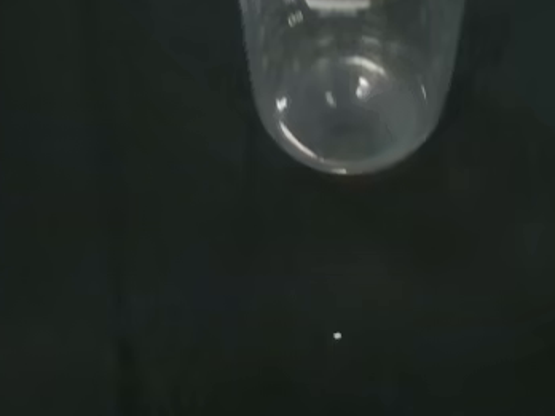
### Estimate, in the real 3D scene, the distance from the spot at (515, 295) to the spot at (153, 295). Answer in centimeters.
8.4 cm

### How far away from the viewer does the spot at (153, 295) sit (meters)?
0.232 m

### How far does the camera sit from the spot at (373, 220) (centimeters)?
24.0 cm

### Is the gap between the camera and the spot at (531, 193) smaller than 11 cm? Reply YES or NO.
NO

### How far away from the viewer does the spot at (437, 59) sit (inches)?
8.5 in

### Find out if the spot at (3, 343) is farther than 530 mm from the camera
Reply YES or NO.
NO

